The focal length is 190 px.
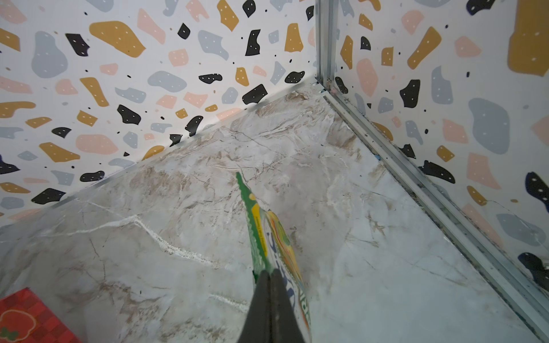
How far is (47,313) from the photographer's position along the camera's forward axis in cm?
23.9

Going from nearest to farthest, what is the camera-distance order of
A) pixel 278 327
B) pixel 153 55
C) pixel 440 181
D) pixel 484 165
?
pixel 278 327 < pixel 484 165 < pixel 440 181 < pixel 153 55

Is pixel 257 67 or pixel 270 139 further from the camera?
pixel 257 67

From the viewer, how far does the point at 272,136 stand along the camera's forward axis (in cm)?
36.4

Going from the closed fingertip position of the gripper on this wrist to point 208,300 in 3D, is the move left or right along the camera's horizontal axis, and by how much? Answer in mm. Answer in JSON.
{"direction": "left", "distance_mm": 80}

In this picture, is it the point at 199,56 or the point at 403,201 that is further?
the point at 199,56

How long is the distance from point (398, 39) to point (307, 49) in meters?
0.18

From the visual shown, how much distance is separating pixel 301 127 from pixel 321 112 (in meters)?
0.05

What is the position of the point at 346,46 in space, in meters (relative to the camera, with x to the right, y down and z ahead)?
(0.144, -0.220, 0.363)

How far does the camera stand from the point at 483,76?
197 millimetres

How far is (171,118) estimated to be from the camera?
0.40 meters

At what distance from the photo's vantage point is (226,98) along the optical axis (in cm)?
41.4

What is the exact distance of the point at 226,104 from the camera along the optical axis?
42.4 centimetres

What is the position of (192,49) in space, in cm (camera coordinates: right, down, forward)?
(-13.4, -19.4, 32.9)

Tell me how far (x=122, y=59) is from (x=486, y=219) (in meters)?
0.56

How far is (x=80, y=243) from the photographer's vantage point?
34.0cm

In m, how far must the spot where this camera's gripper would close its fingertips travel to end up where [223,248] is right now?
0.20

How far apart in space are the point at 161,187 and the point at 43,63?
0.23 meters

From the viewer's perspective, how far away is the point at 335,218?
0.867ft

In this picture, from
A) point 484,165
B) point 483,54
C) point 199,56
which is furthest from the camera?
point 199,56

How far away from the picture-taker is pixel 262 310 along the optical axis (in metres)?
0.07

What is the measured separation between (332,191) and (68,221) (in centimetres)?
49.7

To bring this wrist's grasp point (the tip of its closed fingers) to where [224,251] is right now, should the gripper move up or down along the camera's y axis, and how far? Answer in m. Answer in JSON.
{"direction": "down", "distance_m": 0.059}

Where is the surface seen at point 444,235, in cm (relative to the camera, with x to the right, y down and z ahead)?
(20.7, 7.3, 22.7)

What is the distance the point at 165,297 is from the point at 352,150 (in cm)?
34.1

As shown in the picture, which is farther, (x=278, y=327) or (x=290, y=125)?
(x=290, y=125)

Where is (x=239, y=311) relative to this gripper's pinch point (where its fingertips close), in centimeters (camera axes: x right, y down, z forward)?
(-3.6, 11.3, 14.1)
